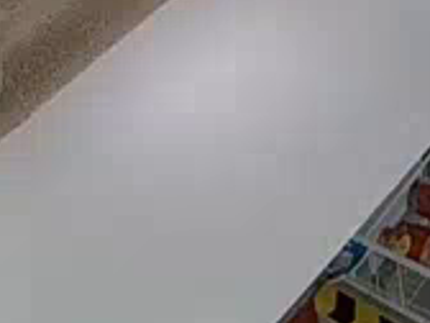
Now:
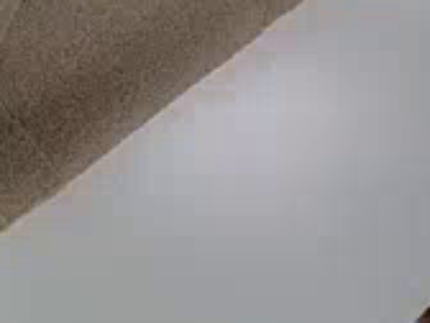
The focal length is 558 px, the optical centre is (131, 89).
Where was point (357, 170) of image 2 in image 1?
[301, 85]
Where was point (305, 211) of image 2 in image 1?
[256, 124]
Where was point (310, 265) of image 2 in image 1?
[264, 173]
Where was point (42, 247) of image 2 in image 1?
[18, 159]
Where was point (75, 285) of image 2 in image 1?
[51, 194]
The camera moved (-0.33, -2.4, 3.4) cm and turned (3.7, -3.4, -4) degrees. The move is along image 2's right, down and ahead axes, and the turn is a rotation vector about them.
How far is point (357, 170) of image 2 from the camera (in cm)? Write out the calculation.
In image 1: (301, 85)
Lens distortion: small
Without the rotation = (301, 85) rotated by (-3.7, 3.4, 4) degrees = (337, 135)
Shift in y = 135 − 170 = -35 px
Pixels from centre = 135 − 89 = 46 px
Depth = (focal length × move down − pixels from centre × move ahead) ÷ shift = (558 × (-2.4) − 46 × 3.4) ÷ (-35) = (-1339.2 − 156.4) ÷ (-35) = -1495.6 ÷ (-35) = 42.7 cm
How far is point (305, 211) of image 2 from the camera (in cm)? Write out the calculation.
In image 1: (256, 124)
Lens distortion: small
Without the rotation = (256, 124) rotated by (-3.7, 3.4, 4) degrees = (288, 171)
Shift in y = 171 − 211 = -40 px
Pixels from centre = 171 − 89 = 82 px
Depth = (focal length × move down − pixels from centre × move ahead) ÷ shift = (558 × (-2.4) − 82 × 3.4) ÷ (-40) = (-1339.2 − 278.8) ÷ (-40) = -1618 ÷ (-40) = 40.5 cm
